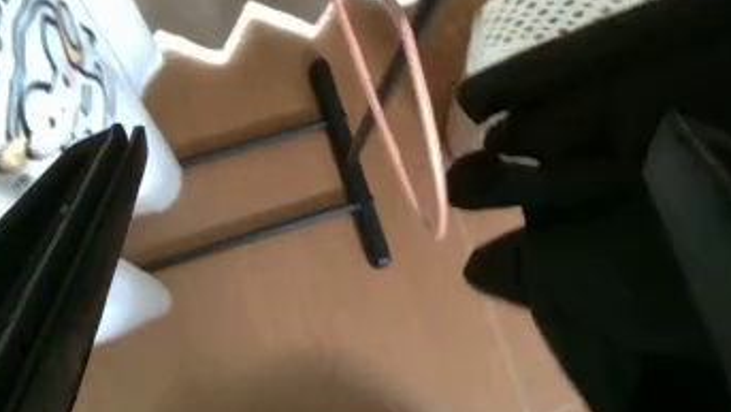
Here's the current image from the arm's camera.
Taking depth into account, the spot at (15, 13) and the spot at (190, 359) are 82.9 centimeters apart.
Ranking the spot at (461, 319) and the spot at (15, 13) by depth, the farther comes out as the spot at (461, 319).
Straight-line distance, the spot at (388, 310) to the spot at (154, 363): 40.5 centimeters.
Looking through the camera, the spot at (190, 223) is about 120.1 centimeters away.
